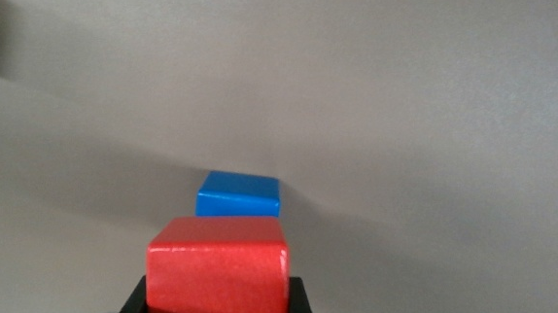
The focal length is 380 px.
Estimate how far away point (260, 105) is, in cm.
25.2
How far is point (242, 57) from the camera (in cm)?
24.6
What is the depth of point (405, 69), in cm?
24.2
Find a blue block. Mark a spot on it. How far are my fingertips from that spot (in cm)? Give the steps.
Where the fingertips would meet: at (224, 297), depth: about 16.4 cm
Blue block: at (228, 193), depth: about 22.4 cm
Forward = object depth - fingertip depth = 22.4 - 16.4 = 6.0 cm
Right of the fingertips: about -0.1 cm
Down from the fingertips: about -4.0 cm
Distance = sqrt(forward^2 + right^2 + down^2) = sqrt(6.0^2 + (-0.1)^2 + (-4.0)^2) = 7.2 cm
